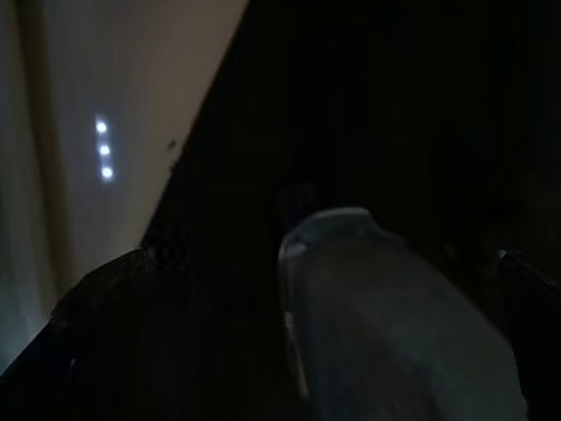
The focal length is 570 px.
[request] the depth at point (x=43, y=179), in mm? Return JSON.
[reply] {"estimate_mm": 579}
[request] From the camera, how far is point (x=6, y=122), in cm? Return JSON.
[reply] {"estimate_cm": 51.0}
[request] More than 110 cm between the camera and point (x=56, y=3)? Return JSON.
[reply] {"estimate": false}
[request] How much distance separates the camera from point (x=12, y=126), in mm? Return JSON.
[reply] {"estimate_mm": 517}
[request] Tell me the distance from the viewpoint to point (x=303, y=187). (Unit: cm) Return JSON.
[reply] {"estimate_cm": 62.7}
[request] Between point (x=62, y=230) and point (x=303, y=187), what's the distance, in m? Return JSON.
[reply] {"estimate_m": 0.260}
